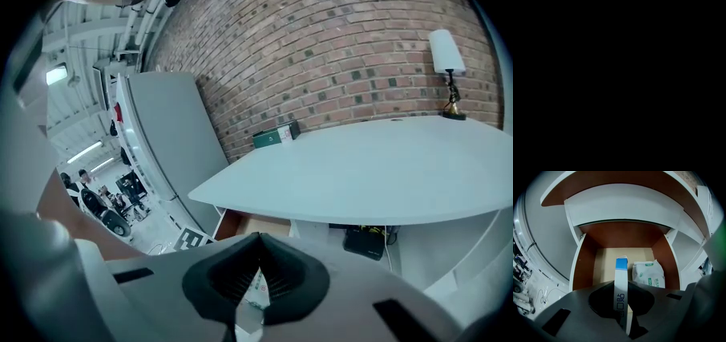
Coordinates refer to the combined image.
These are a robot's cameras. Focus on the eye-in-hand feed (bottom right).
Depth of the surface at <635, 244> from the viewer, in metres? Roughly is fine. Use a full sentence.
The surface at <635, 244> has a depth from the camera of 0.19 m.
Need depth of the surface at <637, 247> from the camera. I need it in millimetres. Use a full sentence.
Seen from the camera, the surface at <637, 247> lies at a depth of 206 mm.
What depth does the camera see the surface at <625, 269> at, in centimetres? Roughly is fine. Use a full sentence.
The surface at <625, 269> appears at a camera distance of 9 cm.
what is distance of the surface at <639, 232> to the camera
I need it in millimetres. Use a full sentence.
The distance from the camera to the surface at <639, 232> is 138 mm.
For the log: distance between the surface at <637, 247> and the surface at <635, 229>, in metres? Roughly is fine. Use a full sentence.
Between the surface at <637, 247> and the surface at <635, 229>, the distance is 0.09 m.
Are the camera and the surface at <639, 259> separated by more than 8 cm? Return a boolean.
True
